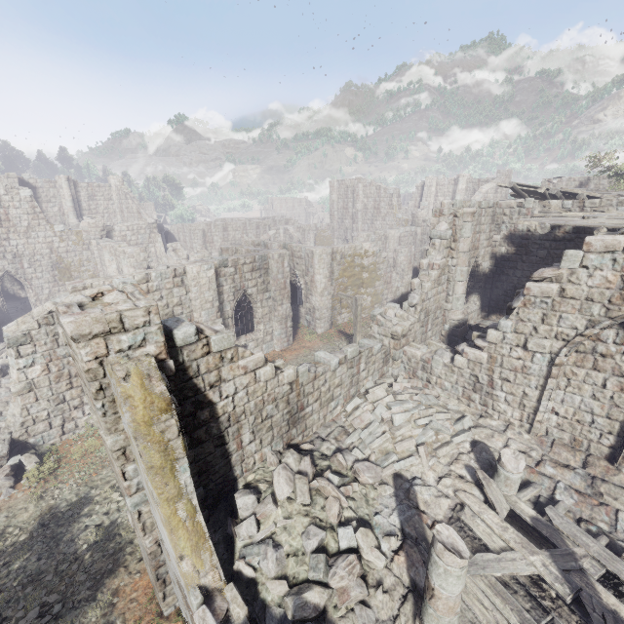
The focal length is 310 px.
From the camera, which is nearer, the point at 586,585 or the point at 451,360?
the point at 586,585

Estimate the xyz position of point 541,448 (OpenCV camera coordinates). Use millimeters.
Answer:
(6796, 4054, 9234)

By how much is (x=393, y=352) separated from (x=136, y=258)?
19457 millimetres

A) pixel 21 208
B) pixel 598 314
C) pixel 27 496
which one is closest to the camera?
pixel 598 314

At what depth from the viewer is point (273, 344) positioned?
2047cm

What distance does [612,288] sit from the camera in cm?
771

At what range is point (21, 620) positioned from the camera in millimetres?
7227

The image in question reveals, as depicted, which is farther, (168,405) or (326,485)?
(326,485)

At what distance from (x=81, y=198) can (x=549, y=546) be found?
149 ft

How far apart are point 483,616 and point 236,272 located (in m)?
15.7

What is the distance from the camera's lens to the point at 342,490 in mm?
7645

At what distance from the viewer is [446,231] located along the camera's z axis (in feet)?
44.7

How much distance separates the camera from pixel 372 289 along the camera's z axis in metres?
25.4

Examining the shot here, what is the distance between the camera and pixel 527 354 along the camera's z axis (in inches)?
369

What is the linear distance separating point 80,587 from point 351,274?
2061 cm

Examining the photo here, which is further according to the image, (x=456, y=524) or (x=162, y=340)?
(x=456, y=524)

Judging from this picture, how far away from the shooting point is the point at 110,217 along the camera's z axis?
3719 centimetres

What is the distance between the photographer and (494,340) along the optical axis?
32.3 feet

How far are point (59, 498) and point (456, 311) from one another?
682 inches

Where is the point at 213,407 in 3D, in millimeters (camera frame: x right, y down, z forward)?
(-2279, 2189, 7184)

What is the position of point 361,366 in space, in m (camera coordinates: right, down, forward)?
(1.79, 1.97, 11.36)

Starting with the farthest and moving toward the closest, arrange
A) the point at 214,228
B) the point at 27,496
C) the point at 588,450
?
the point at 214,228 > the point at 27,496 > the point at 588,450

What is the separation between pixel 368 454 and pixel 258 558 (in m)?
4.12
